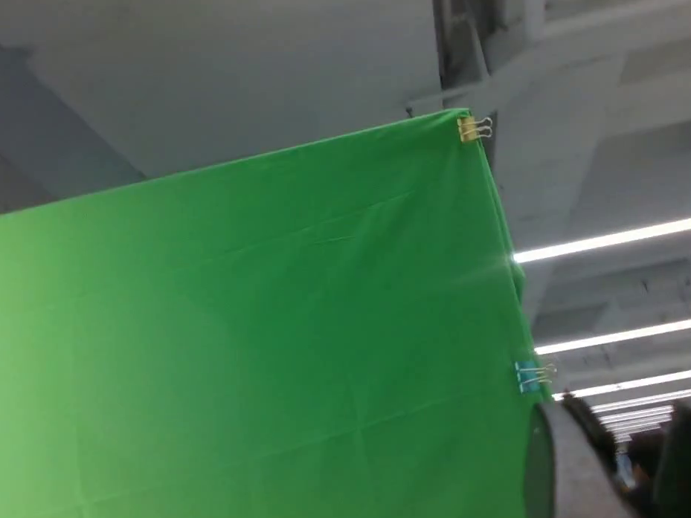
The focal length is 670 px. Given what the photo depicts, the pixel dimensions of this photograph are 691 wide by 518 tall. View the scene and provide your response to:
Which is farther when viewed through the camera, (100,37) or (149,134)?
(149,134)

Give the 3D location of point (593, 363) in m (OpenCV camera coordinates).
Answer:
(1.923, 0.815, 5.174)

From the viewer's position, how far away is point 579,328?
5.073 metres

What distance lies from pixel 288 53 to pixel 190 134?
0.667m

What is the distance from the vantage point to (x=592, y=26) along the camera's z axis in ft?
8.086

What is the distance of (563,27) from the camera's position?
247.5 cm

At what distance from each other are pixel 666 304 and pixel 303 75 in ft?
11.642

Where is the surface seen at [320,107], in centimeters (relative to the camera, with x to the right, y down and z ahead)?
(-10.4, -63.2, 282.9)

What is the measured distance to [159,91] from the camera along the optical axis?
2627 millimetres

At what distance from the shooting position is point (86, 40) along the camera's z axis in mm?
2319

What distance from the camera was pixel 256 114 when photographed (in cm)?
283.0

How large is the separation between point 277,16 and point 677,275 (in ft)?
12.324

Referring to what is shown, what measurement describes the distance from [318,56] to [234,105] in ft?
1.431

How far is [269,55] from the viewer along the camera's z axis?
8.184ft

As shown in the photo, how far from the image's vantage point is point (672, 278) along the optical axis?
4839mm

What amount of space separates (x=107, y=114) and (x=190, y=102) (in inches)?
13.04

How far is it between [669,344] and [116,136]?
4.203 metres

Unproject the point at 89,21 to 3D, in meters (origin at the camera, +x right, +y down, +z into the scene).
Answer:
(-0.824, -0.768, 2.237)

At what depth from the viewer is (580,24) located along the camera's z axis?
2.458 meters
